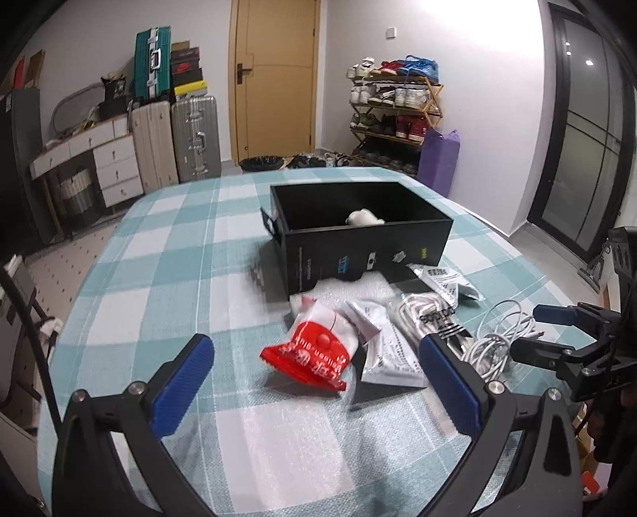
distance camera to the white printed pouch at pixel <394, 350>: 16.3 cm
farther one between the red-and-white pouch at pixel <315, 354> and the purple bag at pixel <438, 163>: the purple bag
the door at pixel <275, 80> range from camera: 189.0 cm
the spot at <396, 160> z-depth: 147.8 cm
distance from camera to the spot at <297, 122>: 230.5 cm
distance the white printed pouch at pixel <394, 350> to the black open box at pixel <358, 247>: 9.5 cm
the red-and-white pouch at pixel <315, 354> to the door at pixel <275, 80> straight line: 259.5 cm
